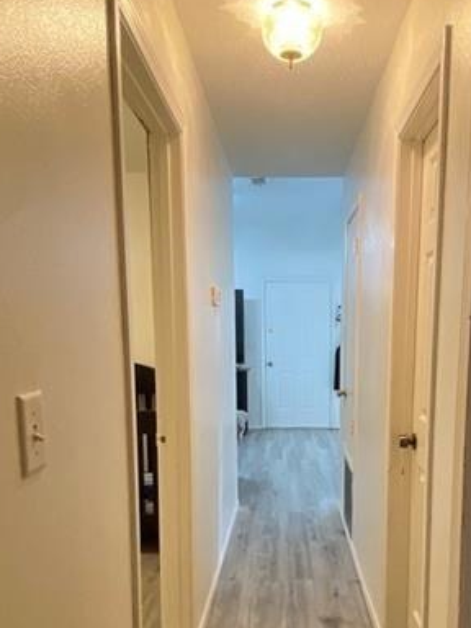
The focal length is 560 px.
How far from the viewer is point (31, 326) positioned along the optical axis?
0.89 m

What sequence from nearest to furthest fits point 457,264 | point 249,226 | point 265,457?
point 457,264
point 265,457
point 249,226

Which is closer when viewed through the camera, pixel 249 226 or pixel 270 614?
pixel 270 614

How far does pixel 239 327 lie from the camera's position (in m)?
7.29

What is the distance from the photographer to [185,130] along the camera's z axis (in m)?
2.30

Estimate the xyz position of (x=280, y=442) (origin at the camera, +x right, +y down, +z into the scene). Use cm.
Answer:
(55, 159, 658)

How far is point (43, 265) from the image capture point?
0.95m

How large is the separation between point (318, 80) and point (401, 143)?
65 centimetres

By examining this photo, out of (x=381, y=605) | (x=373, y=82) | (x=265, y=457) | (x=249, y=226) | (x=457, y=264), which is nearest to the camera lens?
(x=457, y=264)

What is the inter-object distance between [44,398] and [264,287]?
265 inches

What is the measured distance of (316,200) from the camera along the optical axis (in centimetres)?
601

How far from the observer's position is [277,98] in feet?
9.28

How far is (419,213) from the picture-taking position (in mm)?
2146

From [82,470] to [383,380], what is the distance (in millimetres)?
1581

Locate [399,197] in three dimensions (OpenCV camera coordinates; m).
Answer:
(0.63, -0.42, 2.18)

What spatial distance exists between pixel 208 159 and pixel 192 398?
1.27m

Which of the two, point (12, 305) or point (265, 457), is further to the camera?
point (265, 457)

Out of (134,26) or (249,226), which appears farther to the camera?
(249,226)

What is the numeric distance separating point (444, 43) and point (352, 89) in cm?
120

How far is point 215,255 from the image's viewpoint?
3100 mm

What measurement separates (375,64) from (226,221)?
144 centimetres

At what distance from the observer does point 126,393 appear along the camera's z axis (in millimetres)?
1371

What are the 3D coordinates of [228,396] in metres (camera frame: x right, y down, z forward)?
(-0.04, 0.55, 3.55)
